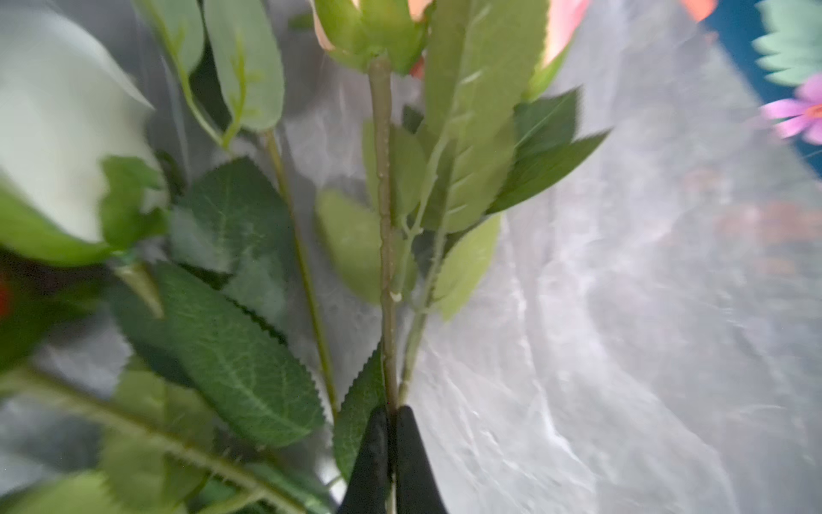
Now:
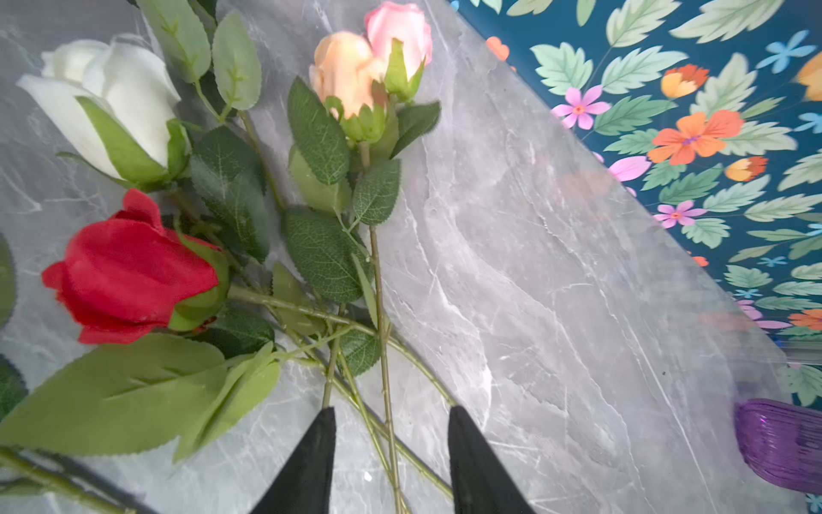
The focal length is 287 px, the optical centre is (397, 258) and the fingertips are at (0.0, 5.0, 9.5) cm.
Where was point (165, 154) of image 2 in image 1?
[96, 220]
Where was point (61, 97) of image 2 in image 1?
out of view
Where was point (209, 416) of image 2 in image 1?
out of view
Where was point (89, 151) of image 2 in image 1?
out of view
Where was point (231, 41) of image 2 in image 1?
[230, 7]
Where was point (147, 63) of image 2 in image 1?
[70, 41]
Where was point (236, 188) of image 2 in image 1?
[244, 278]
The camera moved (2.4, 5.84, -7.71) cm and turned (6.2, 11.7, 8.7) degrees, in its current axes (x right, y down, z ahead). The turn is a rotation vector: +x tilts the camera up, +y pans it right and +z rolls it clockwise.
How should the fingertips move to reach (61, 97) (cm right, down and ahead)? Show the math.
Match in image 1: out of view, so can't triangulate
Estimated depth ~ 12.0 cm
Right of the camera ~ -14.1 cm
Down from the camera ~ -6.4 cm
Offset = (right, down, depth) - fingertips = (-14.1, -6.4, 12.0) - (0.0, 5.0, 9.5) = (-14.1, -11.4, 2.5) cm
Would closing now pinch that exact spot? no
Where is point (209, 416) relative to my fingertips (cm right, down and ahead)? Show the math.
Match in image 1: out of view, so can't triangulate
Estimated depth ~ 13.6 cm
Right of the camera ~ -8.9 cm
Down from the camera ~ 7.0 cm
Offset = (right, down, depth) - fingertips = (-8.9, 7.0, 13.6) - (0.0, 5.0, 9.5) = (-8.9, 2.0, 4.1) cm
Would closing now pinch that exact spot? no
